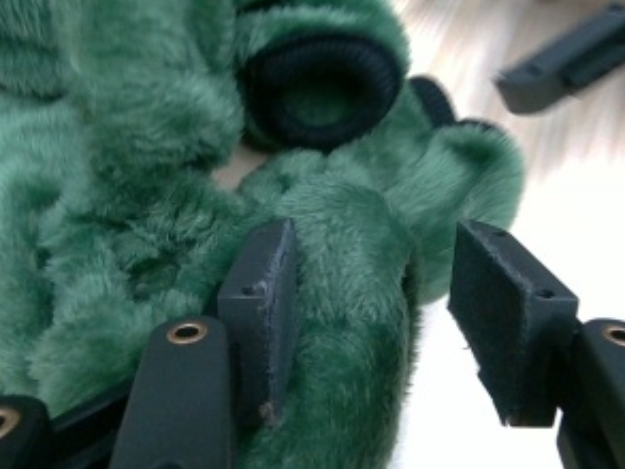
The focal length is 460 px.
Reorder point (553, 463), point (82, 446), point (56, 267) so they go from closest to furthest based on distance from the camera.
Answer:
1. point (82, 446)
2. point (56, 267)
3. point (553, 463)

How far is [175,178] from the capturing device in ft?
0.318

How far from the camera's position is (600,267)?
0.517ft

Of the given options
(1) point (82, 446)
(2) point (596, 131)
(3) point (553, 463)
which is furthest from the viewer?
(2) point (596, 131)

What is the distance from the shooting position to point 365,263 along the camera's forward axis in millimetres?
93

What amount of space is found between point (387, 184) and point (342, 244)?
1.61 inches

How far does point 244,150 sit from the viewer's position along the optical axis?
15.7cm

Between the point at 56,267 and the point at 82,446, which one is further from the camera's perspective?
the point at 56,267

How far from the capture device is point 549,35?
20.6 centimetres

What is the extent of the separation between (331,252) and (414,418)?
0.211 feet

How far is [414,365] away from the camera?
135 millimetres

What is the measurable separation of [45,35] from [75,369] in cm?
7.9

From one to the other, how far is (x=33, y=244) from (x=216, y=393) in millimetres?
57

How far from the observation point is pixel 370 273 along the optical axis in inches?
3.62

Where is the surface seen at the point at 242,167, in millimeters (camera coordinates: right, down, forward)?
(-23, -22, 154)

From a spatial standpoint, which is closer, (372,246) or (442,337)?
(372,246)

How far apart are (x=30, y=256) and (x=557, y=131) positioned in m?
0.184

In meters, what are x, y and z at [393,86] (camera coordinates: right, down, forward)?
(0.023, -0.041, 0.127)

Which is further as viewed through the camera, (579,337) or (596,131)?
(596,131)

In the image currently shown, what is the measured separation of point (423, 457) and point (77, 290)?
0.319 feet

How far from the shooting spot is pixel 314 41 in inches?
4.80

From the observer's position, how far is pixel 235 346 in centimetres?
7.2

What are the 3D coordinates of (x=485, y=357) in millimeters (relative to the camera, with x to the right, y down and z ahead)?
(32, 22, 83)
